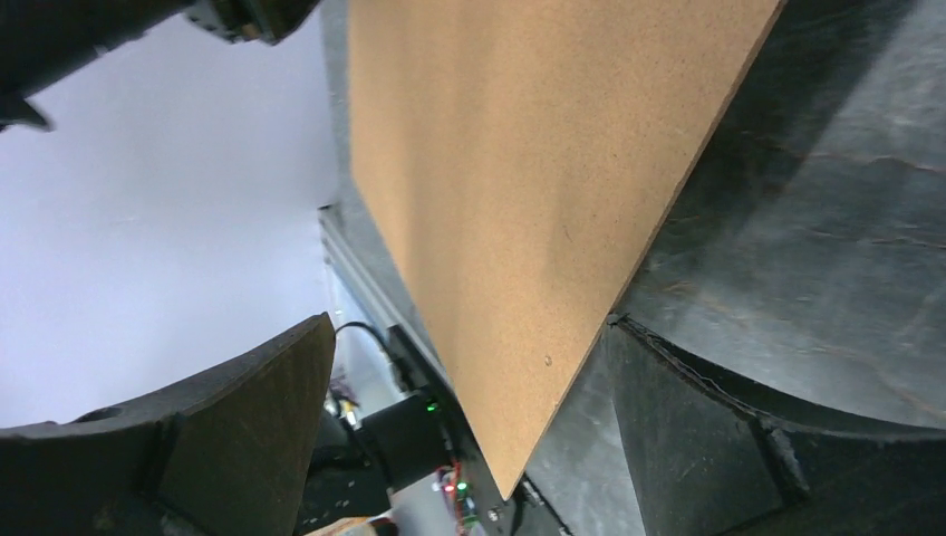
- Distance the end effector must still advance to draw level with the brown backing board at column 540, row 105? Answer in inches.
= 3.3
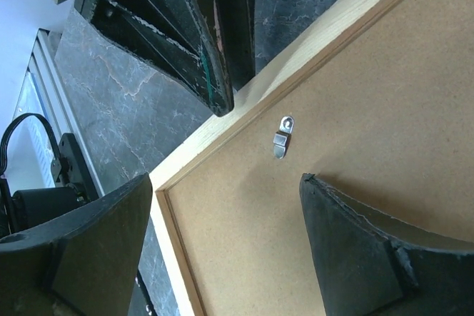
- Distance the end effector must still advance to draw level with the metal clip? Answer in inches.
= 1.1
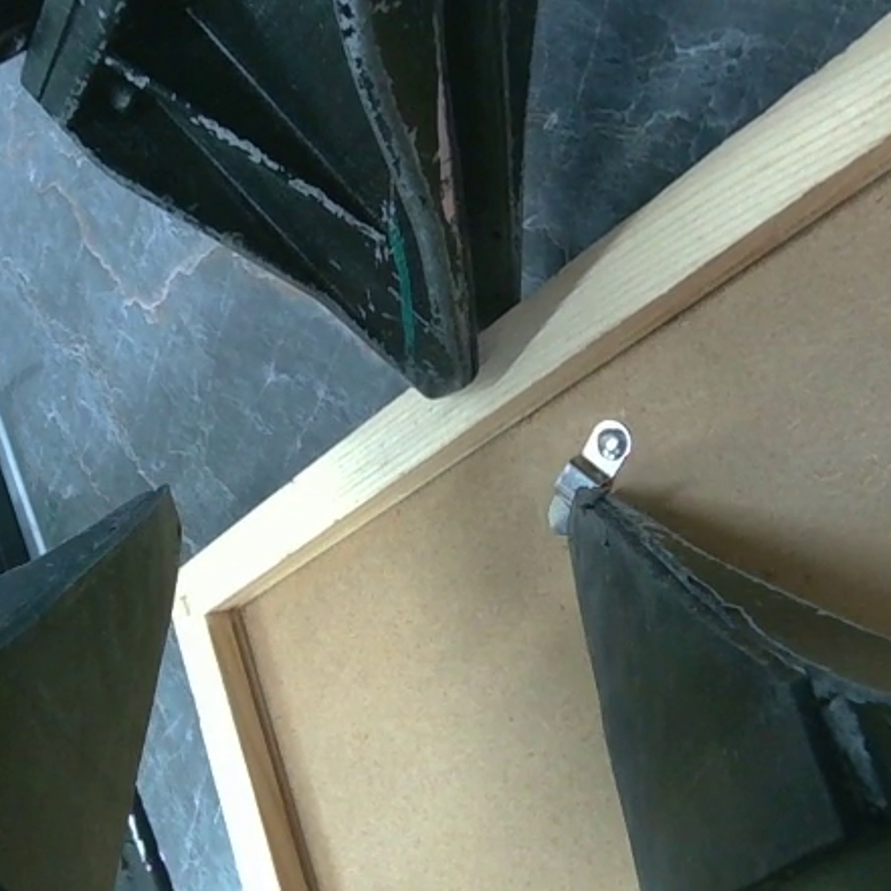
- Distance the end effector must still advance to draw level with the metal clip? Answer in inches.
= 0.3
